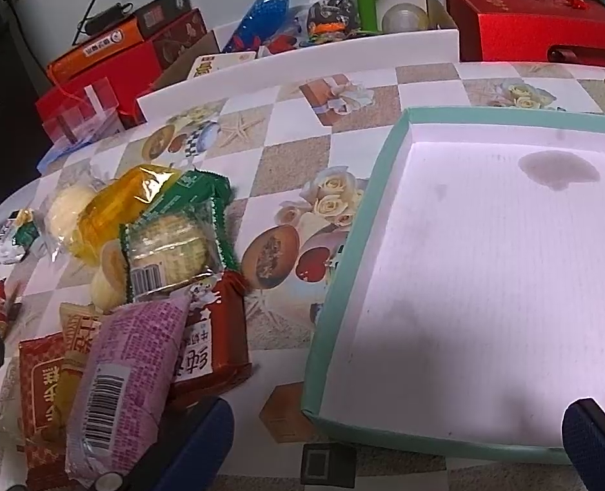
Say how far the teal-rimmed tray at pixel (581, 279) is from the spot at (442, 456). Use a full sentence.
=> Going straight from the teal-rimmed tray at pixel (581, 279) to the spot at (442, 456) covers 0.117 meters.
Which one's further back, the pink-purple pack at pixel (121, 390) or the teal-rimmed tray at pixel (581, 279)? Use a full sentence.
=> In terms of distance to the camera, between the pink-purple pack at pixel (121, 390) and the teal-rimmed tray at pixel (581, 279) the larger belongs to the teal-rimmed tray.
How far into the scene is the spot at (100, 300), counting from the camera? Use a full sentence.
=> Relative to the camera, the spot at (100, 300) sits at a depth of 0.245 meters.
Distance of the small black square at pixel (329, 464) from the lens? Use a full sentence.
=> The small black square at pixel (329, 464) is at a depth of 0.154 meters.
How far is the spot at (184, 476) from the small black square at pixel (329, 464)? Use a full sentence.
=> The distance of the spot at (184, 476) from the small black square at pixel (329, 464) is about 0.095 meters.
